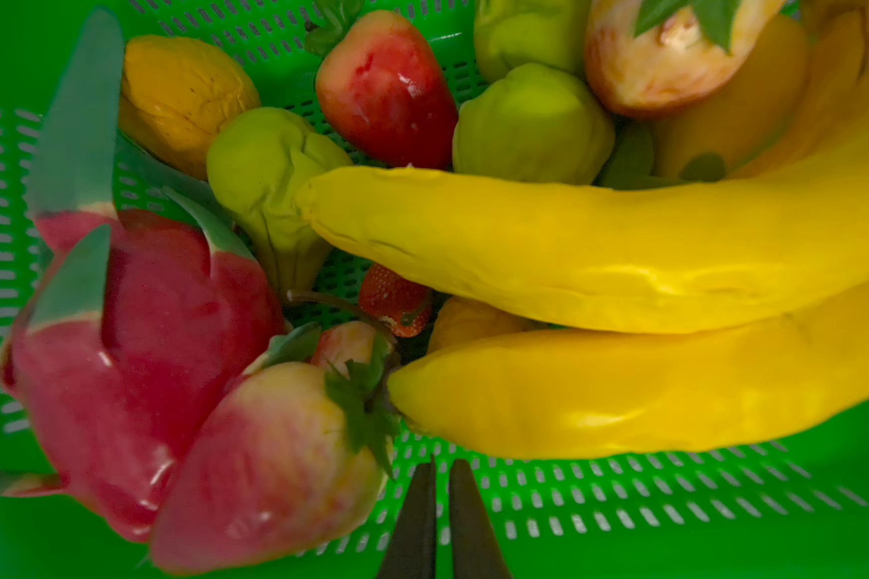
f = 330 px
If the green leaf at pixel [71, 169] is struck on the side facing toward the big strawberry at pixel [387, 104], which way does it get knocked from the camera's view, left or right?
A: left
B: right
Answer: A
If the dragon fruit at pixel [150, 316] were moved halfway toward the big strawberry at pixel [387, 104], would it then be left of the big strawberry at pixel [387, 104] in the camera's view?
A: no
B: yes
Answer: B
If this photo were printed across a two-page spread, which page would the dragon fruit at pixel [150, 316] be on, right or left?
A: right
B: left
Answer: B
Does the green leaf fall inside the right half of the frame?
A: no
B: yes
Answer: A
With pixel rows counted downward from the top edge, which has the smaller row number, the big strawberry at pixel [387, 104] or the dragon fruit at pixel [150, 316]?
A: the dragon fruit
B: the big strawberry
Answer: B
